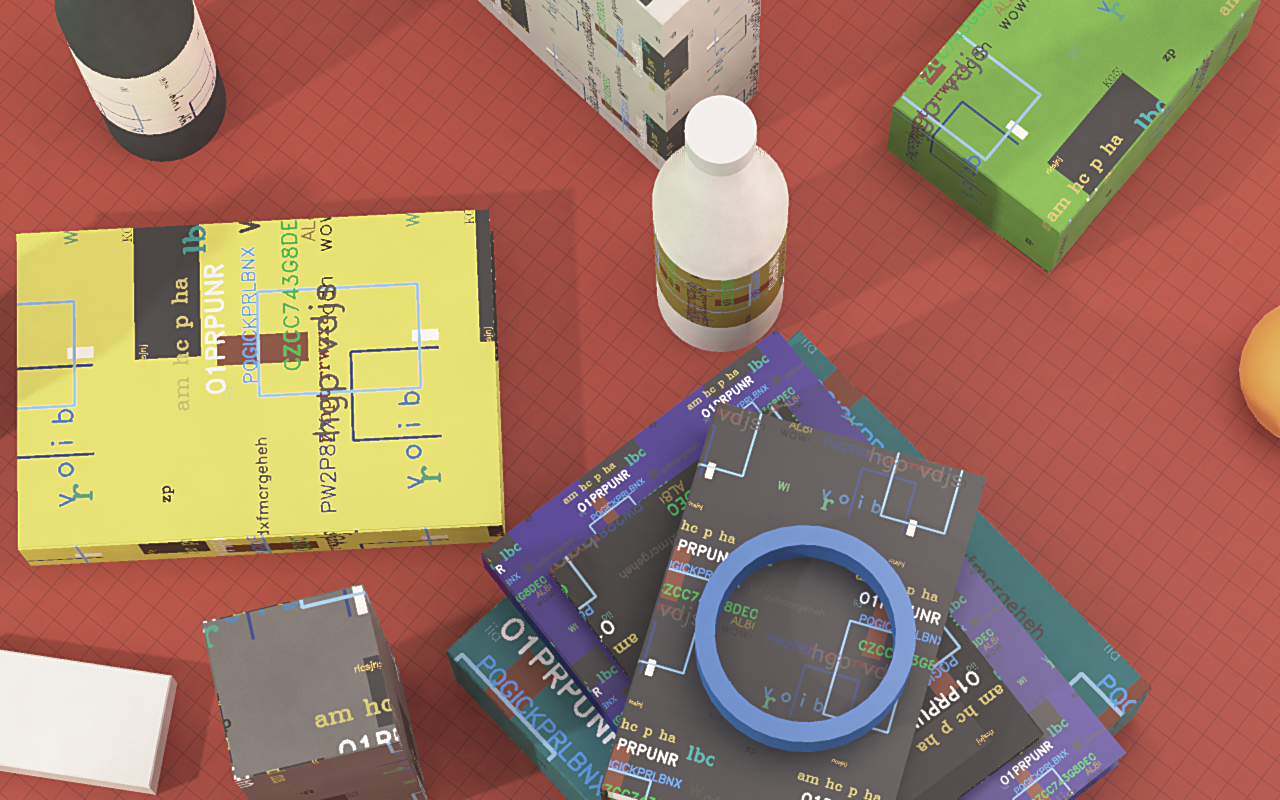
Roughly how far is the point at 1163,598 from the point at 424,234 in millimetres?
384

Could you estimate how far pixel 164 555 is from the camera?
68.42 inches

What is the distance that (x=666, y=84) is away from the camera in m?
1.665

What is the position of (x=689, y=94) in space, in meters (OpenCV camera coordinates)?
(0.023, -0.140, 1.707)

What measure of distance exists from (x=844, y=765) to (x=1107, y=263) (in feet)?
1.077

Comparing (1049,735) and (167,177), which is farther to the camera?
(167,177)

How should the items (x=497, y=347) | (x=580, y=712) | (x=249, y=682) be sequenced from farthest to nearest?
1. (x=497, y=347)
2. (x=580, y=712)
3. (x=249, y=682)

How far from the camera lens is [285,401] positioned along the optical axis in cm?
172.8

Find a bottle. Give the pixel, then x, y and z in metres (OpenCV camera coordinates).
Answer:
(720,230), at (0.035, -0.073, 1.613)

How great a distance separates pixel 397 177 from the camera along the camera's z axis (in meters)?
1.792

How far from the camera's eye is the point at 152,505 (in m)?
1.717

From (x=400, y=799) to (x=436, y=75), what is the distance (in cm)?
36.5

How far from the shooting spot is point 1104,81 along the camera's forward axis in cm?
173.0

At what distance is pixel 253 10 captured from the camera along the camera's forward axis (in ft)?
5.959

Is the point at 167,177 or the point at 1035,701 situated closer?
the point at 1035,701

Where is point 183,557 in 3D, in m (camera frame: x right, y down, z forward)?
(-0.214, 0.074, 1.744)

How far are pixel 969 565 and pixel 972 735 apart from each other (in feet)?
0.255

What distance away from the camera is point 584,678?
5.328 feet
